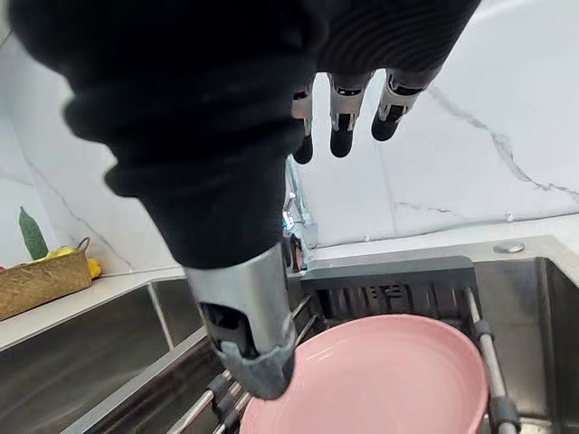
[request] distance from camera to the spot at pixel (372, 223)? (in inches) Answer in JSON.
[reply] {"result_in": 18.1}
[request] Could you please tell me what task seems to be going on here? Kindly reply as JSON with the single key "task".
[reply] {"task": "handling a dish at the kitchen sink"}
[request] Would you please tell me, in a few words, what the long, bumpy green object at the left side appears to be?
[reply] A cucumber or similar green vegetable
[request] how far away is the woven basket at (42, 276) from the camera in this shot
(in inches) Answer in JSON.
[reply] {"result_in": 26.3}
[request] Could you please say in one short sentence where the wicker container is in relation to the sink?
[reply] The wicker container is on the counter next to the sink.
